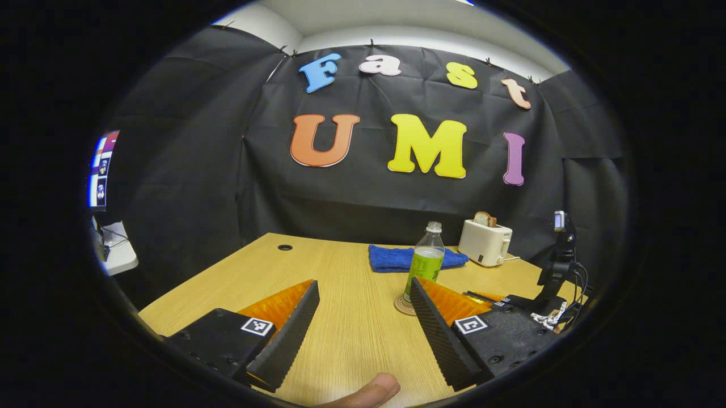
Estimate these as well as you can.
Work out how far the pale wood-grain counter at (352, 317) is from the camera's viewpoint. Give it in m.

0.269

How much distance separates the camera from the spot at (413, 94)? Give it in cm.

65.8

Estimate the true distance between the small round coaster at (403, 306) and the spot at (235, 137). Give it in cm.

93.5

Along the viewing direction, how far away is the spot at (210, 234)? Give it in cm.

54.7

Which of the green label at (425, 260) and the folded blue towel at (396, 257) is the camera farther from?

folded blue towel

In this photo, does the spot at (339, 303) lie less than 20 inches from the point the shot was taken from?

Yep

